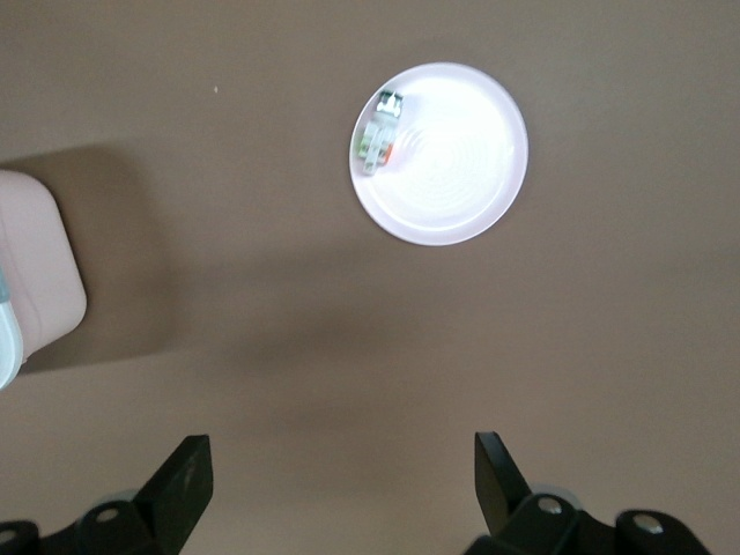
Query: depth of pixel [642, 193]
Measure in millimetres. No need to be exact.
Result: approximately 478 mm
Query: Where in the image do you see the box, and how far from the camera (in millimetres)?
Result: [36, 278], 461 mm
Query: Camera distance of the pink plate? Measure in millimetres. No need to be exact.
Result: approximately 486 mm
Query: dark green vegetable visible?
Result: no
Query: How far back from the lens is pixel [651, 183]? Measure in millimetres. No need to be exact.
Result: approximately 475 mm
